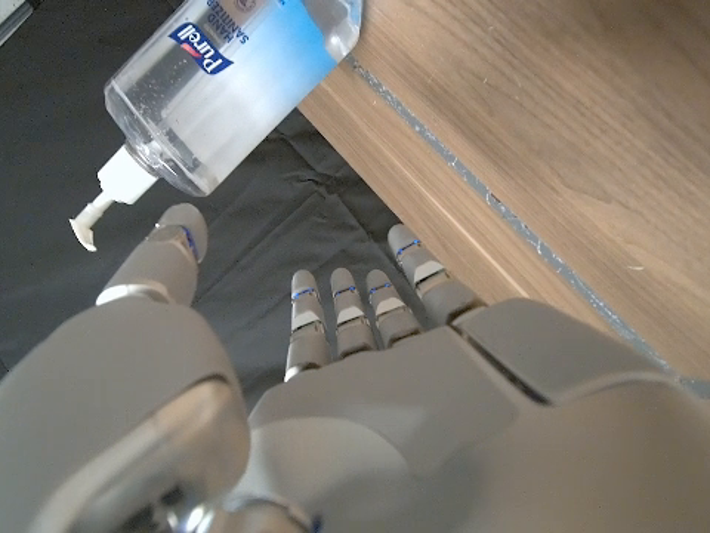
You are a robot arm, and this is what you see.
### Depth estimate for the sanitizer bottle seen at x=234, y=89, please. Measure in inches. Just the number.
8.9

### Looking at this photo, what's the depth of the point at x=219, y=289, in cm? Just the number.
61.9

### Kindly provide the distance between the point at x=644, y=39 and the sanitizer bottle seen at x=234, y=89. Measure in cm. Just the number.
21.4

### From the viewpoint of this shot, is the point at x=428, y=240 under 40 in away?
yes

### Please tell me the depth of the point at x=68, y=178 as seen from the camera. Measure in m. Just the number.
0.647

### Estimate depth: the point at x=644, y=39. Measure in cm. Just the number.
14.2

